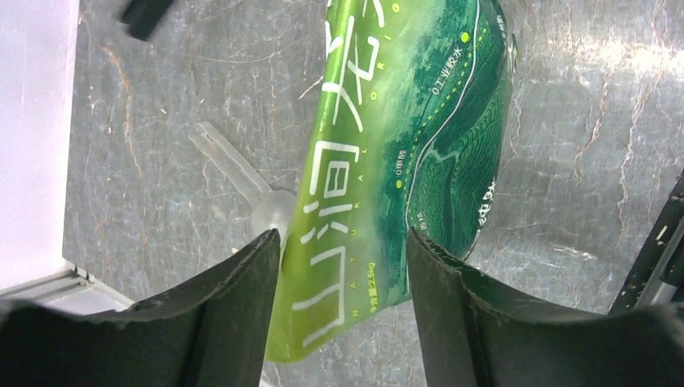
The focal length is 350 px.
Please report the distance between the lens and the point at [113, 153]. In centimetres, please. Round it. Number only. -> 49
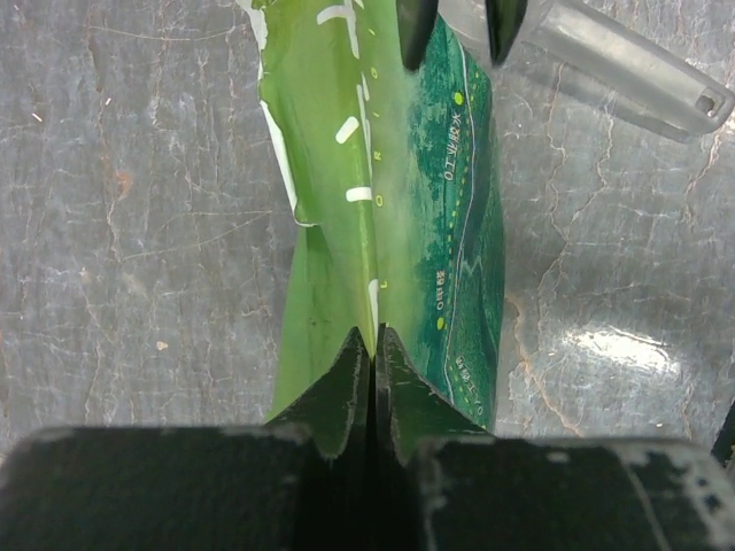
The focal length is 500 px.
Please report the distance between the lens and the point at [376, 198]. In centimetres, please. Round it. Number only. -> 15
